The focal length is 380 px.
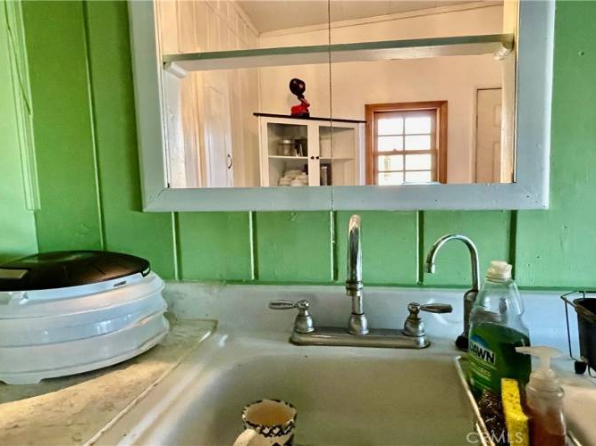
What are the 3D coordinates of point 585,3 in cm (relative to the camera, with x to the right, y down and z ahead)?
(53, -40, 69)

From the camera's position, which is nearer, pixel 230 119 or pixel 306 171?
pixel 306 171

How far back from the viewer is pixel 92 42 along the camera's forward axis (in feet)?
2.78

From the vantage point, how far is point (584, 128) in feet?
2.30

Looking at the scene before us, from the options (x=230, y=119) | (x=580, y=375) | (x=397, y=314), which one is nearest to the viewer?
(x=580, y=375)

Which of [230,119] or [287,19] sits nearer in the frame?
[287,19]

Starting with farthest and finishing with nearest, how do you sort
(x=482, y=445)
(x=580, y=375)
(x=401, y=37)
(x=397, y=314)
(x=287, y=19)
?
(x=287, y=19)
(x=401, y=37)
(x=397, y=314)
(x=580, y=375)
(x=482, y=445)

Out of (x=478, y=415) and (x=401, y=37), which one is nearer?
(x=478, y=415)

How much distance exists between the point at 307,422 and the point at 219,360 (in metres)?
0.20

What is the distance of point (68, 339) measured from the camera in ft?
1.99

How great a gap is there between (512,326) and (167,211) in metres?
0.69

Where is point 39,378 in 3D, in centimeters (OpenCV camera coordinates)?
(-40, 24, 60)

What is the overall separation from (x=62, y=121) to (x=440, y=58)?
902 mm

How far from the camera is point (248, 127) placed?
146 centimetres

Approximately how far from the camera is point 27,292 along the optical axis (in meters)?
0.60

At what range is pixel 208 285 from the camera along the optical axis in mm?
839

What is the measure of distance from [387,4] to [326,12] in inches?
6.6

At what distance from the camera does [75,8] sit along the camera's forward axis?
2.77 feet

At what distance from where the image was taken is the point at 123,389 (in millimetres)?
566

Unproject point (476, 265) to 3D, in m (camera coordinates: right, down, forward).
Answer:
(0.32, 0.07, 0.67)

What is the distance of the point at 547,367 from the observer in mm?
419

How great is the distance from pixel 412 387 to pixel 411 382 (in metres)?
0.01

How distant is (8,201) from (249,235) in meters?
0.52
